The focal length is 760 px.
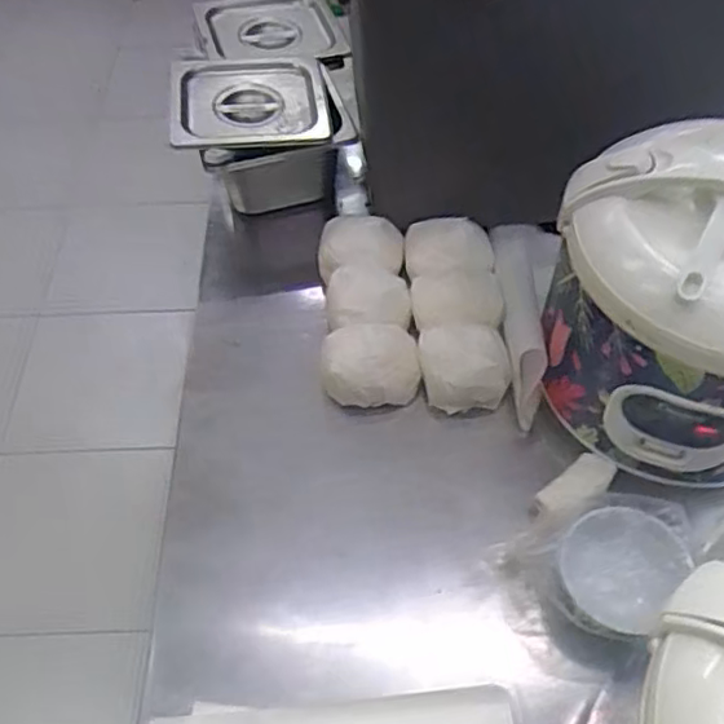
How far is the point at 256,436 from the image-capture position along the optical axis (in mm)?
742

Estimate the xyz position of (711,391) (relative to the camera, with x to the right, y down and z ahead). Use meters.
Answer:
(0.254, 0.021, 0.550)

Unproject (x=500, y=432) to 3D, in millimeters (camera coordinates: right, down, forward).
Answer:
(136, 69, 739)

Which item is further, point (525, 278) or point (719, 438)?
point (525, 278)

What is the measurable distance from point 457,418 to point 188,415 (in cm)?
27.9

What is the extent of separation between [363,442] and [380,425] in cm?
2.6

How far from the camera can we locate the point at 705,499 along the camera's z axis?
2.245 feet

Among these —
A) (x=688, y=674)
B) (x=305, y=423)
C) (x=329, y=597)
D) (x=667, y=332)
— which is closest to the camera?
(x=688, y=674)

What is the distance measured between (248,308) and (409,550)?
34.9cm

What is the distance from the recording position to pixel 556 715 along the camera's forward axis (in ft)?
1.934

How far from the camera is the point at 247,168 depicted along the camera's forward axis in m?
0.832

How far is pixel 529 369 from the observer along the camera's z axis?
67.3 centimetres

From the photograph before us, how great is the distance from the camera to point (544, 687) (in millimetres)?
602

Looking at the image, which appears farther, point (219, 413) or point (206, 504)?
point (219, 413)

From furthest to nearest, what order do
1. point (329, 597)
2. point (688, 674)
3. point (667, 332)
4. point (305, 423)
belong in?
point (305, 423) > point (329, 597) > point (667, 332) > point (688, 674)

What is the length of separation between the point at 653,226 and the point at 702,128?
0.302ft

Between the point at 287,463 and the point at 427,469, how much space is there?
13.1 centimetres

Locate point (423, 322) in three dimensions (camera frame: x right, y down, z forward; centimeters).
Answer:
(6.3, -4.0, 77.7)

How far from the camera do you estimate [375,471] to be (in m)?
0.700

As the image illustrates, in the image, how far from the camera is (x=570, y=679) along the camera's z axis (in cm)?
59.6

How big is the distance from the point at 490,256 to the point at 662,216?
0.227 m

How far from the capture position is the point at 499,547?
0.633m
